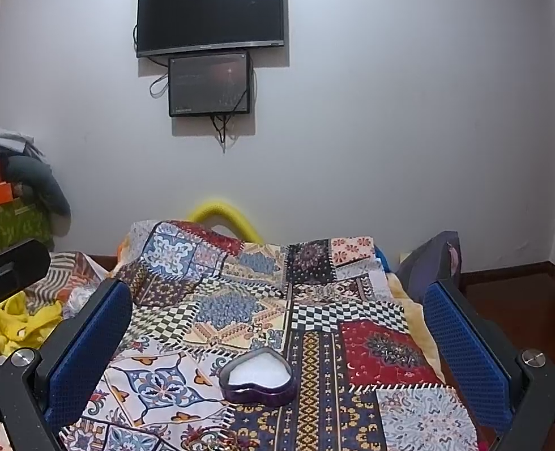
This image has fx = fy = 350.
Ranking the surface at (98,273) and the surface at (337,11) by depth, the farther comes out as the surface at (337,11).
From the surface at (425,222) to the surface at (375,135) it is 54 centimetres.
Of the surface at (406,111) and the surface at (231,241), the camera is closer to the surface at (231,241).
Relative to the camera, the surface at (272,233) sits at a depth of 178 centimetres.
